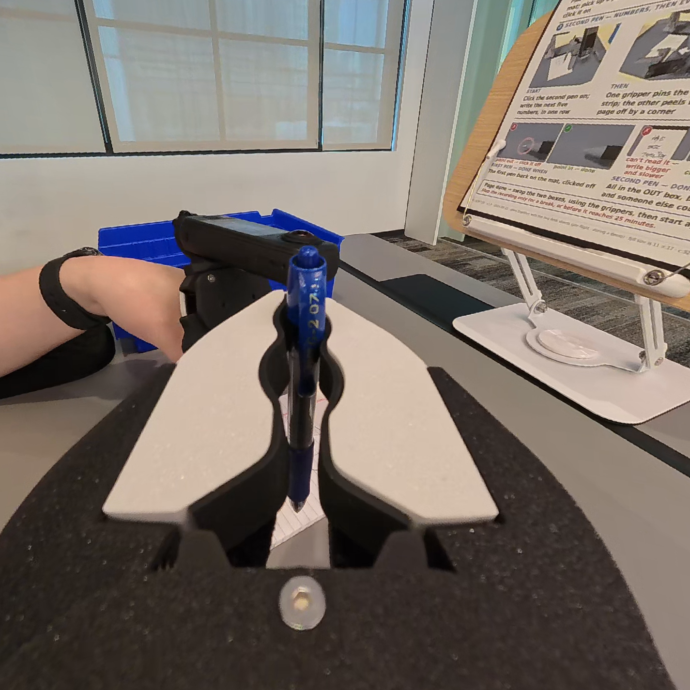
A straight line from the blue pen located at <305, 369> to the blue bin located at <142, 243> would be fifty-four centimetres long.
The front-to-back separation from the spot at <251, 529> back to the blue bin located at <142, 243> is forty-seven centimetres.
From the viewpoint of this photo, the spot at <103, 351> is forty centimetres away.
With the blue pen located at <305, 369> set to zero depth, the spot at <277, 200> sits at two hundred eighty-nine centimetres.
